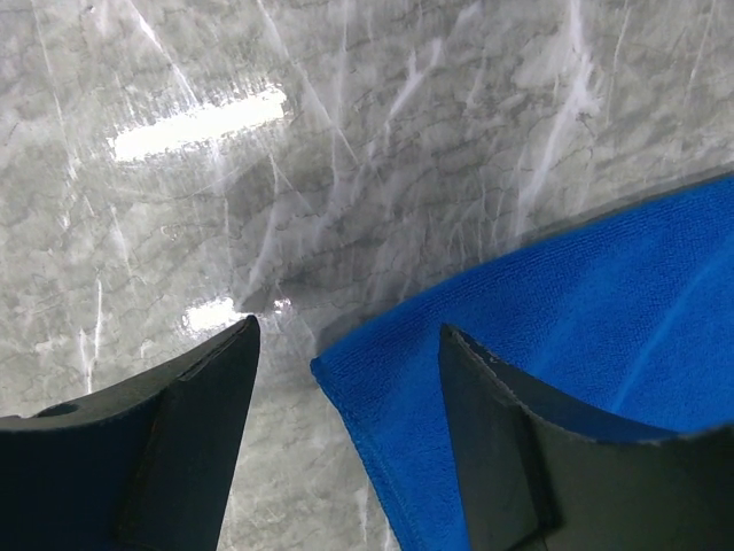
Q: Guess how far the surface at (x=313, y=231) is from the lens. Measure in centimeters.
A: 16 centimeters
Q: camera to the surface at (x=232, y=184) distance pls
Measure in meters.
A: 0.15 meters
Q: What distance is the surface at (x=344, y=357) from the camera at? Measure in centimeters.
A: 17 centimeters
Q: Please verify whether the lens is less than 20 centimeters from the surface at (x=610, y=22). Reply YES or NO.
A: YES
